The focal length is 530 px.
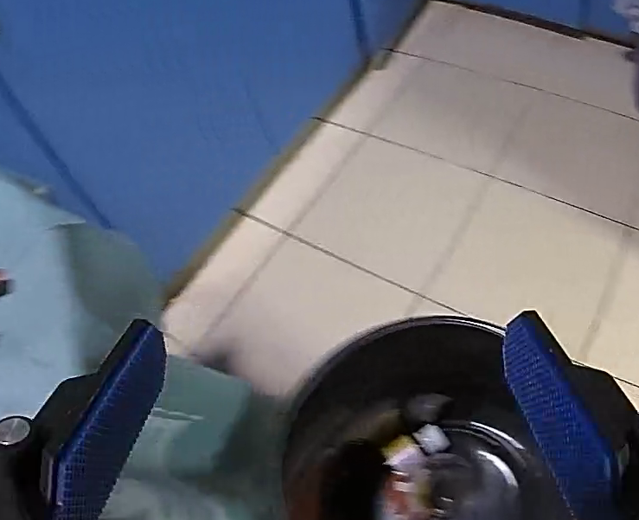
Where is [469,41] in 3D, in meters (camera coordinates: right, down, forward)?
(0.398, -0.568, 1.274)

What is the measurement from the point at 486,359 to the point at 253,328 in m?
0.592

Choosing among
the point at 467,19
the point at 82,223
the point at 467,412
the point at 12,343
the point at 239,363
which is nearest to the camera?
the point at 12,343

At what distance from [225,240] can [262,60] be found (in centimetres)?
36.9

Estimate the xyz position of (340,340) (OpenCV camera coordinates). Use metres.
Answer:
(0.035, 0.139, 0.907)

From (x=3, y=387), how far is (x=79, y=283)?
0.273 ft

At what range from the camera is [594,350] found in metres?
0.787

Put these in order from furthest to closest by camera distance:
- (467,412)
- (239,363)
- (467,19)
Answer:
(467,19) > (239,363) > (467,412)

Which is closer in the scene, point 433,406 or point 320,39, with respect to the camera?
point 433,406

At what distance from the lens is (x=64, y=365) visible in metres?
0.264

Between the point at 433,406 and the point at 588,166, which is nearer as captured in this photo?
the point at 433,406

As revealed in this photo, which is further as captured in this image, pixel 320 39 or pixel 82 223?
pixel 320 39

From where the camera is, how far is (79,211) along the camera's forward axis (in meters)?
0.757

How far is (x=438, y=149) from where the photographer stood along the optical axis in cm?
109.2

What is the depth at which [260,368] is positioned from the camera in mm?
907

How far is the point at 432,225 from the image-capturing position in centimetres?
99.2

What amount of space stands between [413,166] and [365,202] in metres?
0.132

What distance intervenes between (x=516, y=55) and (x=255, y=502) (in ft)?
3.958

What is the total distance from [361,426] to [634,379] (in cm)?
51.2

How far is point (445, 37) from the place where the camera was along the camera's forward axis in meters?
1.298

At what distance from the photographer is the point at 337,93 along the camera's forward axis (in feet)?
3.968

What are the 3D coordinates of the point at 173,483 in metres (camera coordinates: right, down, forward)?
(-0.093, 0.145, 0.312)

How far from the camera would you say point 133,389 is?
0.327 feet
